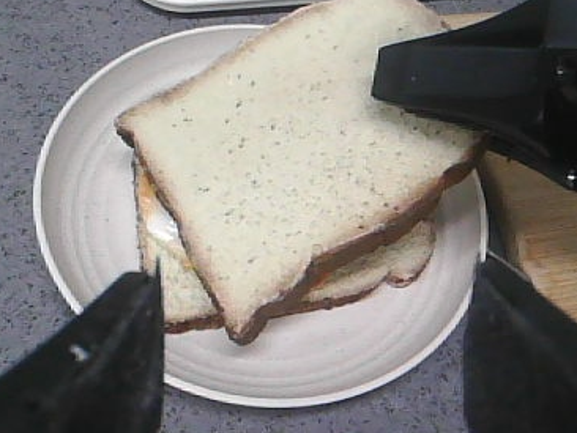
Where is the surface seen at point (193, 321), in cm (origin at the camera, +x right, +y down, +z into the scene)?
(-3.8, 4.1, 31.4)

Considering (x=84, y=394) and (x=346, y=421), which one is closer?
(x=84, y=394)

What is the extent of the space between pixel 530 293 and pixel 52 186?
0.264 meters

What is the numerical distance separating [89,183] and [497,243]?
0.625 ft

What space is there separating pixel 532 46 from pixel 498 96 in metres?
0.020

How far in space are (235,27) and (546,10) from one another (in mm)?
183

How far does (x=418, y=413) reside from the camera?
0.324 metres

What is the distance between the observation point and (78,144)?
1.152 feet

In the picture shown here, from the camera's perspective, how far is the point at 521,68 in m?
0.247

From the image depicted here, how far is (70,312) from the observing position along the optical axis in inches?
12.80

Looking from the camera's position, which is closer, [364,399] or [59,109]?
[364,399]

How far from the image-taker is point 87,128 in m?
0.356

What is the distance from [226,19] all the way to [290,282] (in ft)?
0.639

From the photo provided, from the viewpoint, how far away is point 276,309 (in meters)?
0.300

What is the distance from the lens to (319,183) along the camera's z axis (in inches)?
11.92

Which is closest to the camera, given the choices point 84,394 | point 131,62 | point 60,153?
point 84,394

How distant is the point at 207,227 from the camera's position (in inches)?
11.96

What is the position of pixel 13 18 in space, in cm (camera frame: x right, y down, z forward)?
(-14.5, -10.5, 40.5)

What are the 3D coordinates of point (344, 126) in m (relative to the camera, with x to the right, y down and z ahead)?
(0.023, -0.036, 0.309)

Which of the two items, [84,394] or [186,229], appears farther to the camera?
[186,229]

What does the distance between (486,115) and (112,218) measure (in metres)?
0.174

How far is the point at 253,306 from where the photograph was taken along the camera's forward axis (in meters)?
0.293

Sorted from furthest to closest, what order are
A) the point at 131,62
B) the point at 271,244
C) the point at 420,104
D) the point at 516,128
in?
the point at 131,62 > the point at 271,244 > the point at 420,104 > the point at 516,128
